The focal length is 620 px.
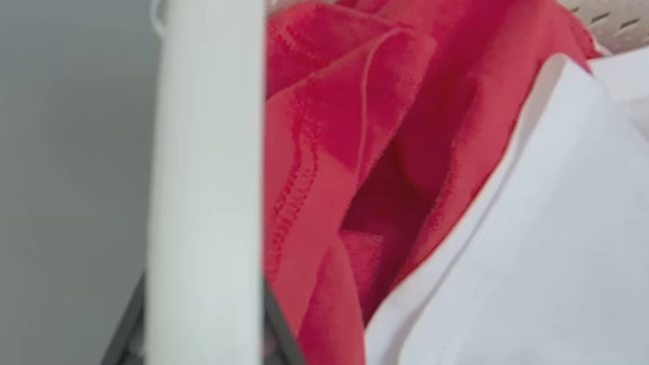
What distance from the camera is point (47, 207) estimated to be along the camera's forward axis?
208 millimetres

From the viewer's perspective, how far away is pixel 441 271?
0.488ft

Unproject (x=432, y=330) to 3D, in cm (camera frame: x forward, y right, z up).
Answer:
(15.0, 2.5, -3.5)

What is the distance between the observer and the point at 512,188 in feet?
0.506

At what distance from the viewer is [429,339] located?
150 millimetres

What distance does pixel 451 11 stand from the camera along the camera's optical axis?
16.2cm

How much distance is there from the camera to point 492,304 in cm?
16.1

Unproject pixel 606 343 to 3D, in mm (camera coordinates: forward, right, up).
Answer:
(183, 76, -44)

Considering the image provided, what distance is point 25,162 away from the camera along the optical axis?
208mm

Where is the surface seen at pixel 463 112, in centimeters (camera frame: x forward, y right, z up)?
(15.1, 3.0, 1.6)

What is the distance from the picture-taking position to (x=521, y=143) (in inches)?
6.03

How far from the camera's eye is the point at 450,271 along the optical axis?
0.150m
